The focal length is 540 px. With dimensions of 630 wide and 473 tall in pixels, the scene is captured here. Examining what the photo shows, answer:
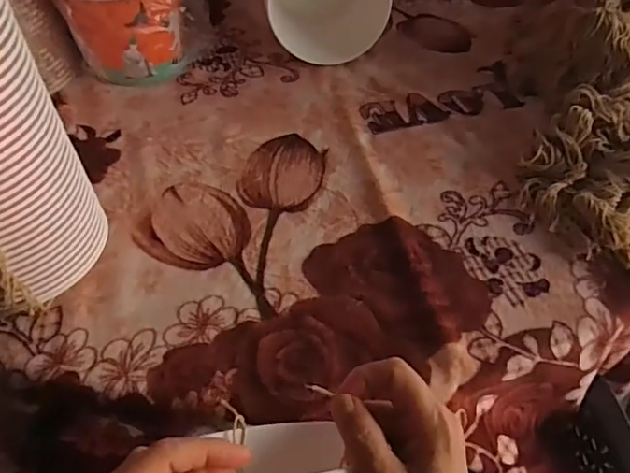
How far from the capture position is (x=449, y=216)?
0.551m

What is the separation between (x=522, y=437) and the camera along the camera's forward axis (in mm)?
495

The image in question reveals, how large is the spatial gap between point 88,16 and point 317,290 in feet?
1.488

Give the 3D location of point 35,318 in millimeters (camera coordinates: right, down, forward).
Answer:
(-248, 72, 488)

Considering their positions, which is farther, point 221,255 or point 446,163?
point 446,163

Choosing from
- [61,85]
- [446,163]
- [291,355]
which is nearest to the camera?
[291,355]

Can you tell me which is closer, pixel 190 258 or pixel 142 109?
pixel 190 258

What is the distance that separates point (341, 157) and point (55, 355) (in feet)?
1.155

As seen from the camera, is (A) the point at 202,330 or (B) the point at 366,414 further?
(A) the point at 202,330

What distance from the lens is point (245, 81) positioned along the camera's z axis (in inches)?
29.05

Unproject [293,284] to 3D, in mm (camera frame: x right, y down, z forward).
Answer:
(-20, 45, 505)

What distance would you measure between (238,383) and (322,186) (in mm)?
239

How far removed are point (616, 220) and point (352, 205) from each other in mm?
256

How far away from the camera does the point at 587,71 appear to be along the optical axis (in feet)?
2.050

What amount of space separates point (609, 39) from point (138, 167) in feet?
1.858

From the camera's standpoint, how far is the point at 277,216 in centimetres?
56.2

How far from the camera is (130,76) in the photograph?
2.402ft

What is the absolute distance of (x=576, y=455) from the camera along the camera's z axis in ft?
1.774

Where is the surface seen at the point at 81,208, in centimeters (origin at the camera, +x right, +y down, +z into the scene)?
(-22.5, -2.7, 52.5)

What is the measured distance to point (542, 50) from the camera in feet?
2.237

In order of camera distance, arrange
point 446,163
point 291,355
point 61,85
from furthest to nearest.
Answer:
point 61,85
point 446,163
point 291,355

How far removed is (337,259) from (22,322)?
28.8cm

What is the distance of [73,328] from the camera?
0.484 meters
